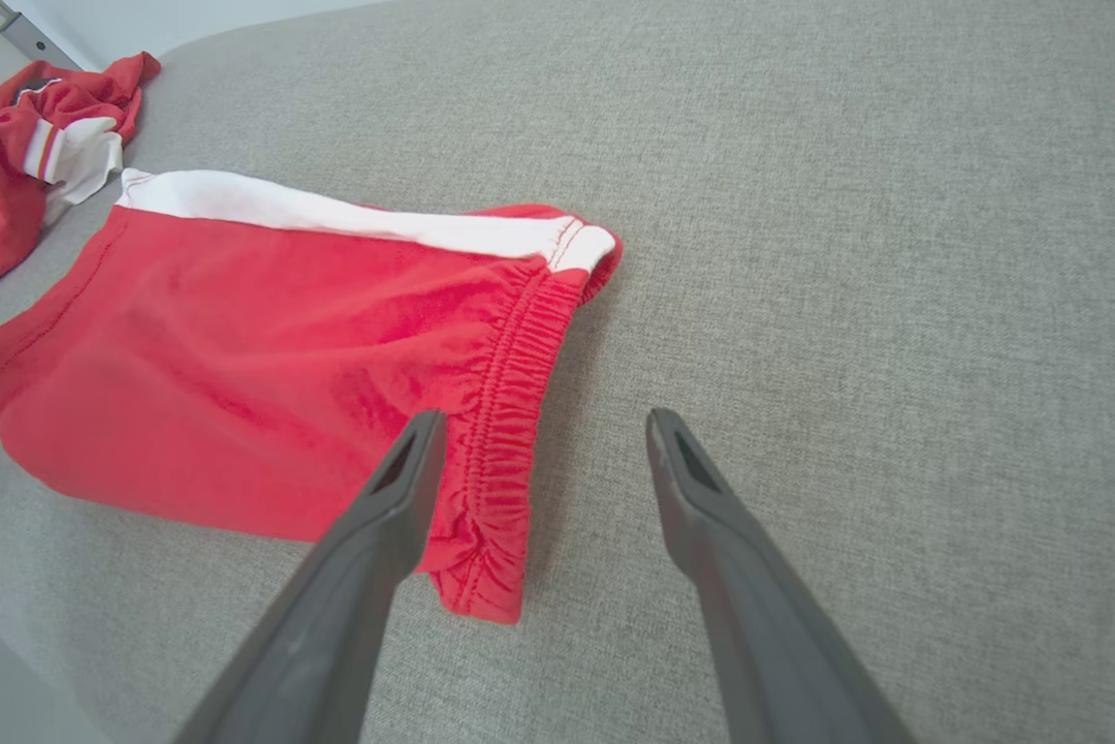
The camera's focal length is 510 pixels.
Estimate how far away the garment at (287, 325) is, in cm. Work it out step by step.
True span ≈ 13.7 cm
Edge pixels: (231, 528), (324, 197)
Apparent span = √((324 − 231)² + (528 − 197)²) = 344 px
Depth = focal length × true span ÷ apparent span = 510 × 13.7 ÷ 344 = 20.3 cm
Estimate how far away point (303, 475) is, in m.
0.18
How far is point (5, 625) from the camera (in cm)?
21.8
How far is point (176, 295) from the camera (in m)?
0.23
